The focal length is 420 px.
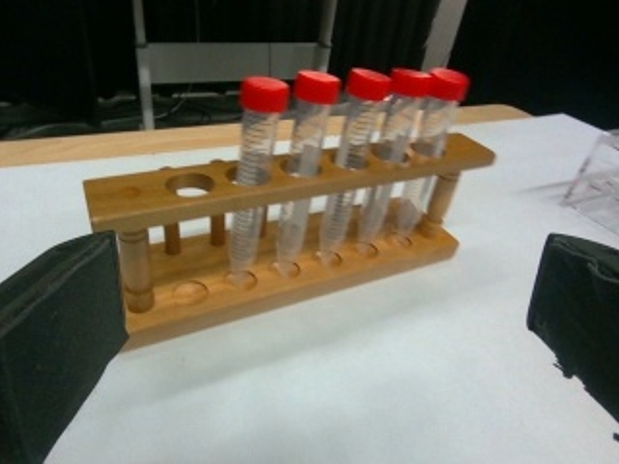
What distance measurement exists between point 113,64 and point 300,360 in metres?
2.121

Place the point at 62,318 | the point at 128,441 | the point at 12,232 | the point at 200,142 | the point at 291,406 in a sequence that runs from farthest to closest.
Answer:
the point at 200,142, the point at 12,232, the point at 291,406, the point at 128,441, the point at 62,318

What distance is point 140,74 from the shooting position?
1.513 m

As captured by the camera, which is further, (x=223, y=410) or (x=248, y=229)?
(x=248, y=229)

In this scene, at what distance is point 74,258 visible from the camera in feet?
0.238

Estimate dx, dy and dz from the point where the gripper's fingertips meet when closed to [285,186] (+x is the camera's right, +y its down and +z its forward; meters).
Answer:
(-0.015, -0.030, 0.093)

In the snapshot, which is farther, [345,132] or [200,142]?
[200,142]

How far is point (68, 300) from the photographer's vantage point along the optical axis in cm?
6.8

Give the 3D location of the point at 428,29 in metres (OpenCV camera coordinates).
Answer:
(0.688, -1.176, 2.476)

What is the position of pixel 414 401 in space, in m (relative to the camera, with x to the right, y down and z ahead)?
(0.054, 0.087, 0.218)

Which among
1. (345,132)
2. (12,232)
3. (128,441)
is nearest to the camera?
(128,441)

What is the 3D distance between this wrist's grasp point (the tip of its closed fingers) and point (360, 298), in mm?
166

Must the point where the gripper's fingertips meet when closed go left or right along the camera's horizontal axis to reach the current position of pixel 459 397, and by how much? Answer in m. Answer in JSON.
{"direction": "right", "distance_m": 0.075}

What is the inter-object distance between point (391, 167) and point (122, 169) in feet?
0.798

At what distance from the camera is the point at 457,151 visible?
27.1 cm

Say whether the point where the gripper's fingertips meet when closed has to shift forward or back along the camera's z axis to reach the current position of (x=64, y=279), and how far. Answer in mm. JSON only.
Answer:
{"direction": "back", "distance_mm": 47}

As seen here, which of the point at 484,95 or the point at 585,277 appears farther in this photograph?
the point at 484,95

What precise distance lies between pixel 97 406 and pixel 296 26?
2.214 meters

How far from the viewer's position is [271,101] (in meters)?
0.185

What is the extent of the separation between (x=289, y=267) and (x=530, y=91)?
4.502ft

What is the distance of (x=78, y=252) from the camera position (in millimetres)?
75

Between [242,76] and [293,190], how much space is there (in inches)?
67.90

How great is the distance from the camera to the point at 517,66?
4.539 ft

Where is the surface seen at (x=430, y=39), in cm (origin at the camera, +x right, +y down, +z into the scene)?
(73.1, -117.1, 259.0)

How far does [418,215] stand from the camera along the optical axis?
0.290 meters

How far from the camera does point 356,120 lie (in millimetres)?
221

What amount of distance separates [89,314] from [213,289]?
168 mm
